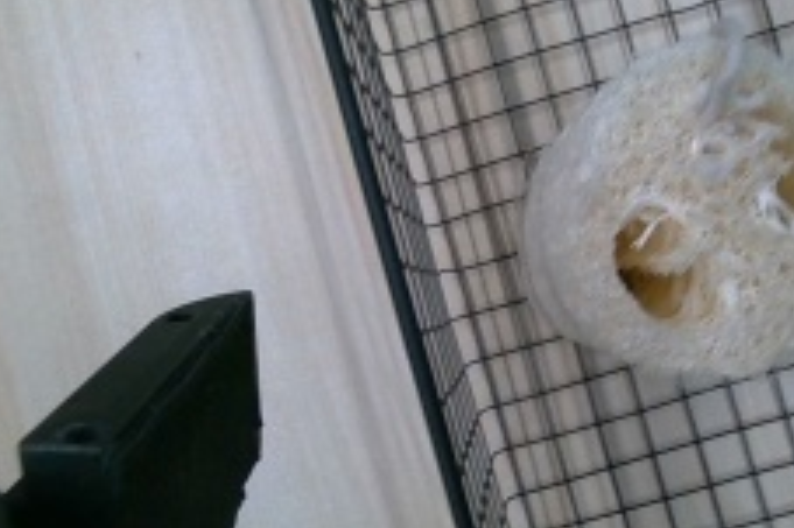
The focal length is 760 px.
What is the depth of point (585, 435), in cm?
21.4
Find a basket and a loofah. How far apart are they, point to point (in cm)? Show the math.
Basket: at (421, 368), depth ~ 13.8 cm
Loofah: at (708, 211), depth ~ 13.4 cm
Offset across the image ~ 5.8 cm
Depth offset = 13.8 - 13.4 = 0.4 cm
Distance = sqrt(offset across the image**2 + depth offset**2) = sqrt(5.8**2 + 0.4**2) = 5.8 cm
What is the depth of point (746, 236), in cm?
13.5
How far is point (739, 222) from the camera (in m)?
0.134
